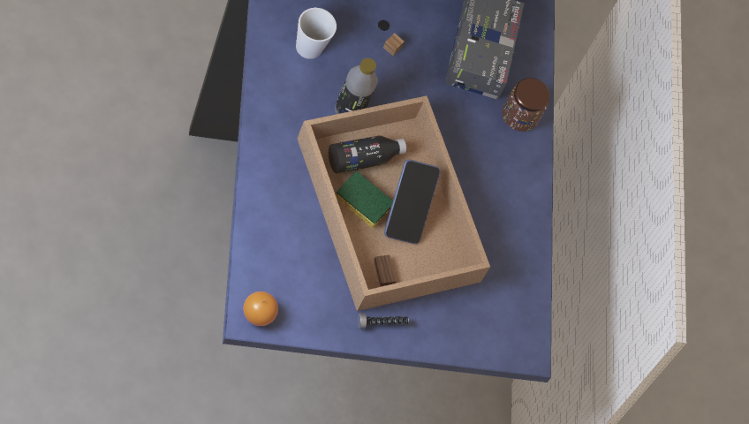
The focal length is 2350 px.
The range from the camera to the cube @ (393, 44) is 15.5 ft.
The distance separating the block @ (384, 270) and the cube @ (393, 44) is roughly 1.6 ft.
The sponge @ (364, 199) and the phone @ (412, 201) sit about 0.3 ft from each other.
The z-distance from the camera to the spot at (441, 181) is 15.2 ft.
Seen from the camera, the phone @ (412, 201) lies at a depth of 14.9 ft.
The spot at (600, 74) has a depth from the camera of 16.7 ft.
From the lens, the block @ (384, 270) is about 14.8 ft away.
